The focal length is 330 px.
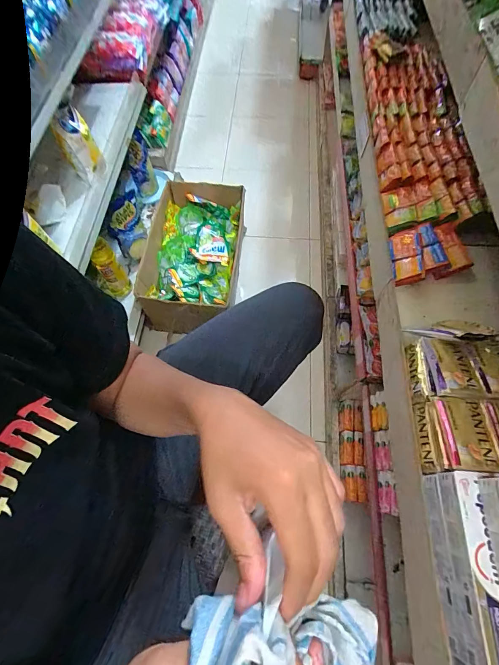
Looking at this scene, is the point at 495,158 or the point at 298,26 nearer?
the point at 495,158

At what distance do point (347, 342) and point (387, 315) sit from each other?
400 millimetres

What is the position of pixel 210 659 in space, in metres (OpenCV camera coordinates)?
(-0.021, 0.170, 0.171)

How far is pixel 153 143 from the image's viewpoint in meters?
1.330

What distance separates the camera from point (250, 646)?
0.156 m

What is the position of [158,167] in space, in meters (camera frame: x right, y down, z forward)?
(-0.362, -0.655, 1.301)

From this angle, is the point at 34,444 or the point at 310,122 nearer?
the point at 34,444

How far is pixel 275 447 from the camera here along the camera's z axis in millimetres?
213

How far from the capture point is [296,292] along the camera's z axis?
0.583 metres

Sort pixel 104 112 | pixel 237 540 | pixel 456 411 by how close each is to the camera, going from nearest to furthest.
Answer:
pixel 237 540
pixel 456 411
pixel 104 112

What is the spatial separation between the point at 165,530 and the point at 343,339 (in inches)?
28.82

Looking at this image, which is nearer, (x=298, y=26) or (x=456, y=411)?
(x=456, y=411)

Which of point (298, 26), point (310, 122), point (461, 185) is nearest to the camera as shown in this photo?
point (461, 185)

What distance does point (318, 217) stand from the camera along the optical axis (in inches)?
51.24

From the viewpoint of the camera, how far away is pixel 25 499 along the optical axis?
0.247m

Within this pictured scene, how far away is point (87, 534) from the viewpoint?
1.011 ft

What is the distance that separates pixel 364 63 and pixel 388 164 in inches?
14.52

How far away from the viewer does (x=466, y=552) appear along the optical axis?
1.153 feet

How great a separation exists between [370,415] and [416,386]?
26.4 centimetres

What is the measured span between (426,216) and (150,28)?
1138mm

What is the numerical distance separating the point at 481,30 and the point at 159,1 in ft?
3.977

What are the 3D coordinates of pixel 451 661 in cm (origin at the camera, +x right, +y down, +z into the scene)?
(22.4, 36.5, 36.4)

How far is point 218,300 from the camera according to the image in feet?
3.454
